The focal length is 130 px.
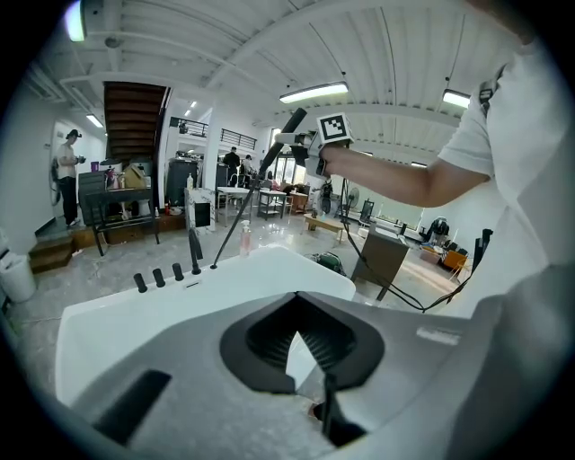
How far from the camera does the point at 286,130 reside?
12.77 inches

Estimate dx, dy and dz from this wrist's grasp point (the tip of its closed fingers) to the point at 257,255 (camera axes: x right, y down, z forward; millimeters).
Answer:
(-251, 147, 857)

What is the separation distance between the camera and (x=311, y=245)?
276.5 centimetres

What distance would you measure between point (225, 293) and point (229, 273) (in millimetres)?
125

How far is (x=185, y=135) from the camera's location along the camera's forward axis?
211.80 inches

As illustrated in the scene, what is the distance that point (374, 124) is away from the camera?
7.984 ft

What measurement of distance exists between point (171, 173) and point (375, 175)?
3195mm

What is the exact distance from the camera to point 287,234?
309.2 centimetres

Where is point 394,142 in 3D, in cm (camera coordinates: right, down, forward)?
(296.2, -245.2, 291.4)

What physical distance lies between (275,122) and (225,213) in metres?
2.809

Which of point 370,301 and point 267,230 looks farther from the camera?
point 267,230

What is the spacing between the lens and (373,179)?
287 millimetres

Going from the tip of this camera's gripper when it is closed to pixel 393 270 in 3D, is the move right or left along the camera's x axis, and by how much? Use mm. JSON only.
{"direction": "right", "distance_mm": 1152}

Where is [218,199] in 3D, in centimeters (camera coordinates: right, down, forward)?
(-164.4, -67.3, 285.9)

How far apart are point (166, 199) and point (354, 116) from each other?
14.630 ft

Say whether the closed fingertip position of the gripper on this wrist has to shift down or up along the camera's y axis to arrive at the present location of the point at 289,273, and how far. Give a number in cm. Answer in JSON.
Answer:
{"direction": "down", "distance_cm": 28.7}

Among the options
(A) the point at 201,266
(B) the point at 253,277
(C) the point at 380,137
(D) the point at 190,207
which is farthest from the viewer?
(C) the point at 380,137

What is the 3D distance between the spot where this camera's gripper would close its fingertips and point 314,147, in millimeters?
306

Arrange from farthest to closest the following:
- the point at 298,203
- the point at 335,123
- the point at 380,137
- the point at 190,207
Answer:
1. the point at 298,203
2. the point at 380,137
3. the point at 190,207
4. the point at 335,123

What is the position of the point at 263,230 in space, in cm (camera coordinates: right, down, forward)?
(-62.2, 4.8, 309.0)

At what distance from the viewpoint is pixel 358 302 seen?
1386 millimetres

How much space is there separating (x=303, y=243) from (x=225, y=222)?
5.705 feet

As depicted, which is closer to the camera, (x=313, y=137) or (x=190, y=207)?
(x=313, y=137)

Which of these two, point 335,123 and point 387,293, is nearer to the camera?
point 335,123

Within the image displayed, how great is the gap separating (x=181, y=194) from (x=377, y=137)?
5106 mm

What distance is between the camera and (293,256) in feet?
3.540

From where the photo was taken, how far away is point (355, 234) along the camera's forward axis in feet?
12.757
